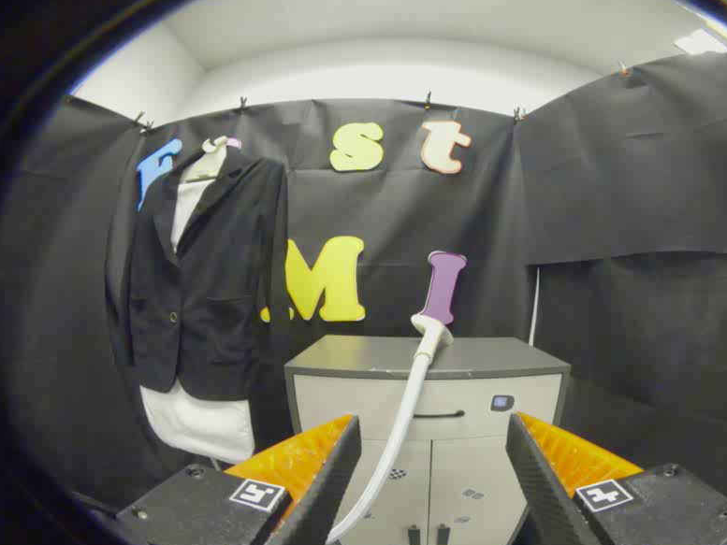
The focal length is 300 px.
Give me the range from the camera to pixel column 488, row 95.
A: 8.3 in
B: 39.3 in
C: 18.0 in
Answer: B
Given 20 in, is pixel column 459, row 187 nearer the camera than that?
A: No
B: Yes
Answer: A
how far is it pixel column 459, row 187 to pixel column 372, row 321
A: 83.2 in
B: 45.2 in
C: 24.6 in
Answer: C
